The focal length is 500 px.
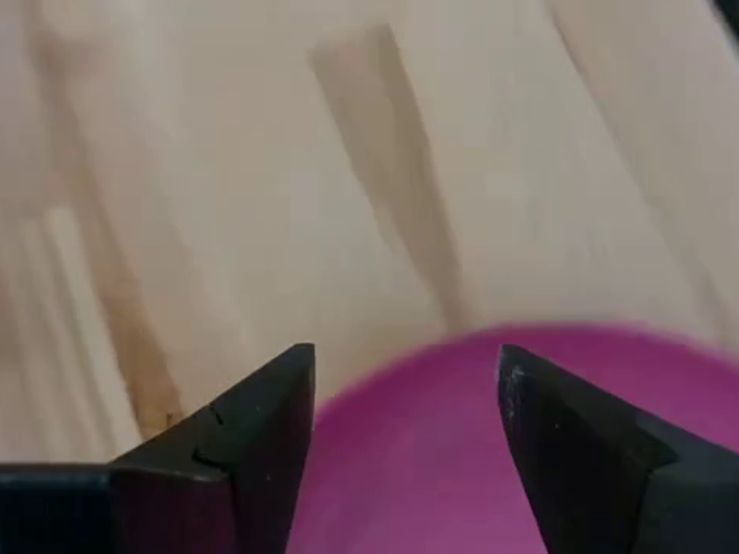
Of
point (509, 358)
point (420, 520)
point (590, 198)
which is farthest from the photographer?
point (590, 198)

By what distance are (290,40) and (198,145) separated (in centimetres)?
5.0

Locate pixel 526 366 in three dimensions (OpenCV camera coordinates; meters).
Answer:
(0.029, 0.016, 0.092)

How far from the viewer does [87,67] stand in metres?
0.180

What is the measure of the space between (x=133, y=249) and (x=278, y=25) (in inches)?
3.72

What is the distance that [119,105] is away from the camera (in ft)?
0.578

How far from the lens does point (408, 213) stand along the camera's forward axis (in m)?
0.165

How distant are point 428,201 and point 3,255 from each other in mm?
145

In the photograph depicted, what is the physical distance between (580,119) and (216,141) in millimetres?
125

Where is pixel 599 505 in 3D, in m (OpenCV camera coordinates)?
(0.032, 0.031, 0.068)

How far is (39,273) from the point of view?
0.166 meters

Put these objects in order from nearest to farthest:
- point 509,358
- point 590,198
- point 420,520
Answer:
point 509,358
point 420,520
point 590,198

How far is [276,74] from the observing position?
0.176 m

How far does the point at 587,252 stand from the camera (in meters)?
0.161

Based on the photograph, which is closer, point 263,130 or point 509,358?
point 509,358

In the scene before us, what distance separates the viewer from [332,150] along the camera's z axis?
0.170m

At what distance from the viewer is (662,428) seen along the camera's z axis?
0.224ft

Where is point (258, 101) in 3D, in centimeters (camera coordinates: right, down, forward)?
(-3.9, -6.1, 17.5)

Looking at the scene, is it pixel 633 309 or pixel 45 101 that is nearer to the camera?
pixel 633 309

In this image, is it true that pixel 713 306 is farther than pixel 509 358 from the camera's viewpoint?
Yes

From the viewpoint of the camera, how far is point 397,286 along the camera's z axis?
161 mm

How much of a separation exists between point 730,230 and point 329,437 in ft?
0.473

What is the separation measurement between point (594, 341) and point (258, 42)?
0.153m
